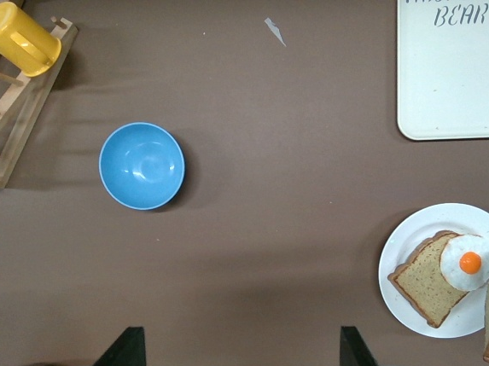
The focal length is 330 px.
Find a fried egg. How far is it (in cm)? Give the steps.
Position in the image: (467, 263)
Edges: (459, 289), (473, 235)
Apparent size = sqrt((473 - 459)^2 + (289 - 235)^2) = 56 px
Physical size ≈ 8.9 cm
Depth = focal length * physical size / apparent size = 330 * 8.9 / 56 = 52.4 cm
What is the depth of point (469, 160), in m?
0.537
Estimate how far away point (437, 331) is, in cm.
53.9
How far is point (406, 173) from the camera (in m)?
0.543
